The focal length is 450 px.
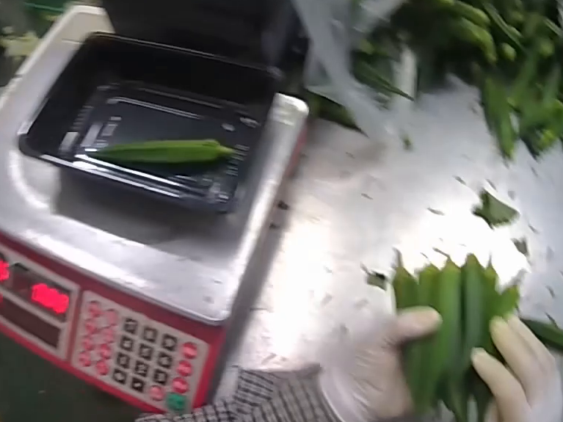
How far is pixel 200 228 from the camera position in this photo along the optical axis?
0.359 metres

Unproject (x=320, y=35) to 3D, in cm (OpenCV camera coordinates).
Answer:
(3.5, -15.9, 38.7)

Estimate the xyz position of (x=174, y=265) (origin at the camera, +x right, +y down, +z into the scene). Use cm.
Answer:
(-8.3, 4.2, 34.1)

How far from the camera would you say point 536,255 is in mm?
459

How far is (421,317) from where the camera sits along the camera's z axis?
0.297 m

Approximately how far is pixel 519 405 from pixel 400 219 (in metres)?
0.260

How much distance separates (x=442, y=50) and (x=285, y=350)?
424 mm

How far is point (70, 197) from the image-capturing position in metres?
0.363

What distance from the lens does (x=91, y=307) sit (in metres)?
0.357

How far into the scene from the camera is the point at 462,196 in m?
0.490

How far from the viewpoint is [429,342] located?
11.55 inches

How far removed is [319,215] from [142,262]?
0.209 metres

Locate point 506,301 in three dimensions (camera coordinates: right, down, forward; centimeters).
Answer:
(17.2, 7.3, 31.3)

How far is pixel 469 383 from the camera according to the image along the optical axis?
0.941 ft

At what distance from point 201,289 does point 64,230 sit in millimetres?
131

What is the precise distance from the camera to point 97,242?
1.135ft
